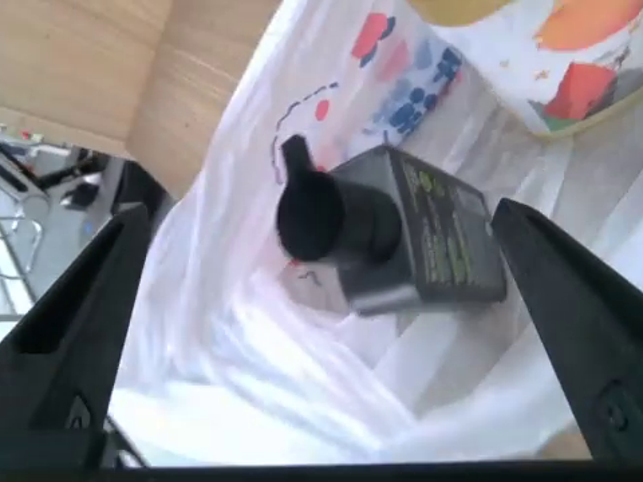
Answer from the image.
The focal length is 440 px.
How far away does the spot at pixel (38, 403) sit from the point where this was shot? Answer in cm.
6.3 centimetres

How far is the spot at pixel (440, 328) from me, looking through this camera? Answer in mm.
242 millimetres

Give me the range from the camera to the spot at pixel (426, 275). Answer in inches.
6.6 inches

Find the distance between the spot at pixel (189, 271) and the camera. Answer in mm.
225 millimetres

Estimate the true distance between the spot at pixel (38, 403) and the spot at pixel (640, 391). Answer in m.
0.096 metres

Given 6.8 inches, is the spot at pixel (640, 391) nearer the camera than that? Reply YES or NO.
YES

